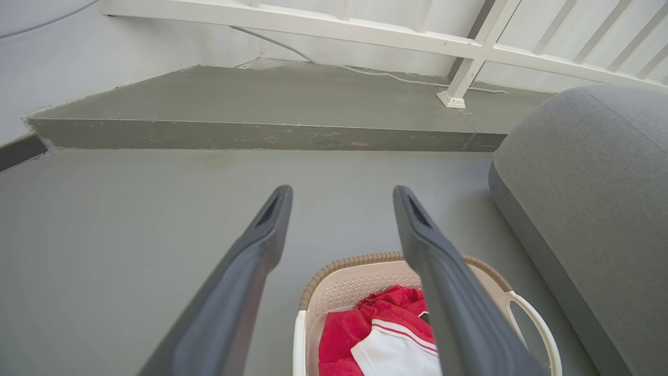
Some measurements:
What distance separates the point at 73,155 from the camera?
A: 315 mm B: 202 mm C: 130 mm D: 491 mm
D

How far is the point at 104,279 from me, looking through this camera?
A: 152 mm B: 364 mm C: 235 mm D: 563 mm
B

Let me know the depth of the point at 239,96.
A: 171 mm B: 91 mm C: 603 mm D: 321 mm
C

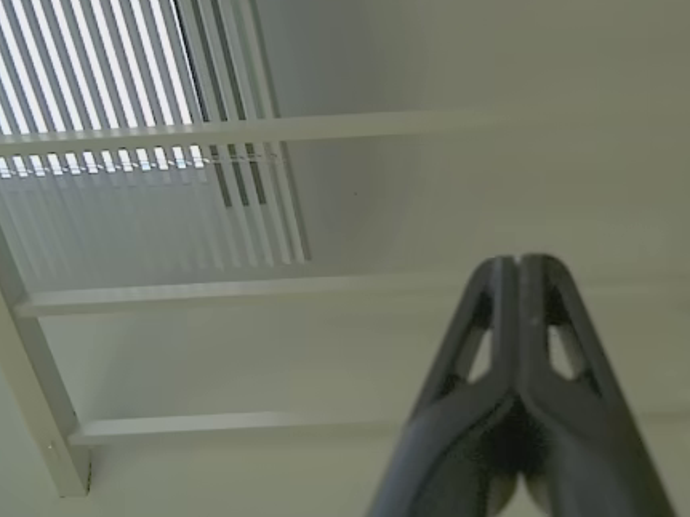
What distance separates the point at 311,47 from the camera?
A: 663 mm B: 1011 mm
B

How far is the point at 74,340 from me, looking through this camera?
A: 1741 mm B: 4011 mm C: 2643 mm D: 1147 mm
D

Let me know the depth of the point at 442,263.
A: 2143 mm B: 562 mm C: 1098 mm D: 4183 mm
C

